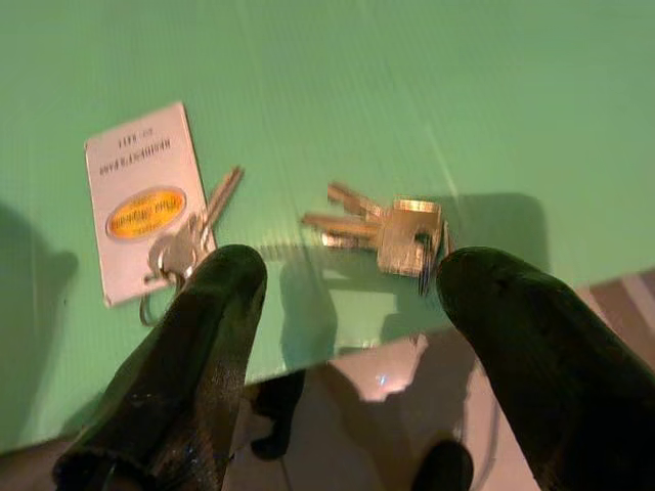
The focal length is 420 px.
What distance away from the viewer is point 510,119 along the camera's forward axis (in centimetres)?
15.9

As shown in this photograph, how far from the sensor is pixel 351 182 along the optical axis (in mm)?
167

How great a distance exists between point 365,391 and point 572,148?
1.849 ft

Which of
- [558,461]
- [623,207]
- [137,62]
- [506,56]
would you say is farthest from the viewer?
[137,62]

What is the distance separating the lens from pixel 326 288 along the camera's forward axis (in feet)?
0.522

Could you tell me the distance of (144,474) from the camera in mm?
49

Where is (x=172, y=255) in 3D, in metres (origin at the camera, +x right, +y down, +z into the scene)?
(-0.065, 0.006, 0.170)

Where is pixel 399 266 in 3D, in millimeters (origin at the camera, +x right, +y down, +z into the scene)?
(25, 9, 146)

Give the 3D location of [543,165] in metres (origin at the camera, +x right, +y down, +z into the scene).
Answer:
(0.081, -0.029, 0.153)

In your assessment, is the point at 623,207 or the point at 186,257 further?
the point at 186,257

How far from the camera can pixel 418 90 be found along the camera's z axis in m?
0.171

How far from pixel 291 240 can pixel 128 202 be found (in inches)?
3.08

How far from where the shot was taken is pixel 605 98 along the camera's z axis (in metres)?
0.152

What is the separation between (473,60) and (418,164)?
0.166 feet

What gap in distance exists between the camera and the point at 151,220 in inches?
7.01

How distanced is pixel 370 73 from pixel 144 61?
0.115 m

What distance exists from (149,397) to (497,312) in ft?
0.201

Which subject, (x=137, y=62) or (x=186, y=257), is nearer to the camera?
(x=186, y=257)

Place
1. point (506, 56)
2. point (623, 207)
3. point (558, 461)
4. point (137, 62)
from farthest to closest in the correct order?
point (137, 62)
point (506, 56)
point (623, 207)
point (558, 461)

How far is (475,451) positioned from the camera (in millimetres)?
591

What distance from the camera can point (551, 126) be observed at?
155mm

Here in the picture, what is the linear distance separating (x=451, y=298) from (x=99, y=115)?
0.194 meters

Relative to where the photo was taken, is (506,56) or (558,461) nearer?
(558,461)
